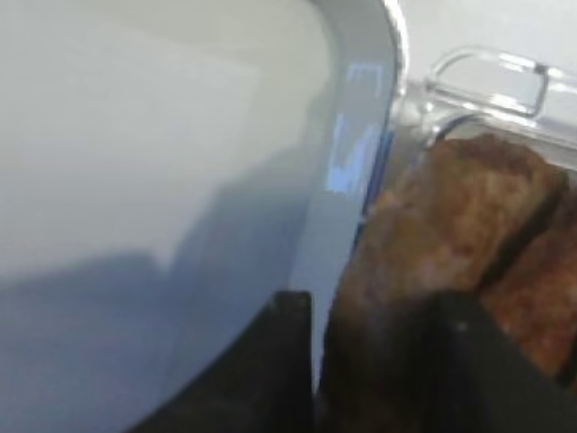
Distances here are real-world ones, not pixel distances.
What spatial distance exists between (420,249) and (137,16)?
0.298 ft

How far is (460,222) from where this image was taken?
4.72 inches

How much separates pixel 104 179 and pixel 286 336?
9.0 cm

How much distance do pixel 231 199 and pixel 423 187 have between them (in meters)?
0.07

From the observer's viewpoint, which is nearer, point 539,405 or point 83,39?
point 539,405

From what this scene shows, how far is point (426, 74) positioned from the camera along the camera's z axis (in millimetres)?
179

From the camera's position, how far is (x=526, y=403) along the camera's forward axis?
0.270 feet

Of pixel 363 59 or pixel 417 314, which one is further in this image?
pixel 363 59

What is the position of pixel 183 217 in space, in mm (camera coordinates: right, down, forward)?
(-24, 0, 180)

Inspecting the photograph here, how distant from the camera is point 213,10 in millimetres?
173

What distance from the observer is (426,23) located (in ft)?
0.58

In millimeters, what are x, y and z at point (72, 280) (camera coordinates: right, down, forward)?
(-48, 14, 181)

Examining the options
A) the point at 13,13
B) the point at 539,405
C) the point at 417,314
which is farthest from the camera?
the point at 13,13

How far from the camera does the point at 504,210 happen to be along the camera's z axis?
0.417 feet

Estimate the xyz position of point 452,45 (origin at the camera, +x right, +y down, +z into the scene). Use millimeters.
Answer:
(38, -40, 178)

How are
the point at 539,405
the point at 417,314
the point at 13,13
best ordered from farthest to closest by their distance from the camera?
the point at 13,13 > the point at 417,314 > the point at 539,405

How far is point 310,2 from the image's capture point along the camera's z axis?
0.17m

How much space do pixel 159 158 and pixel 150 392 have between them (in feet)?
0.18

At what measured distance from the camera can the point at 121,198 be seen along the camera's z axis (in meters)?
0.18

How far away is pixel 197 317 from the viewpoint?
0.606 ft

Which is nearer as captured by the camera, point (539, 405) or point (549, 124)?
point (539, 405)

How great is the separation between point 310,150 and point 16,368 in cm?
8.2
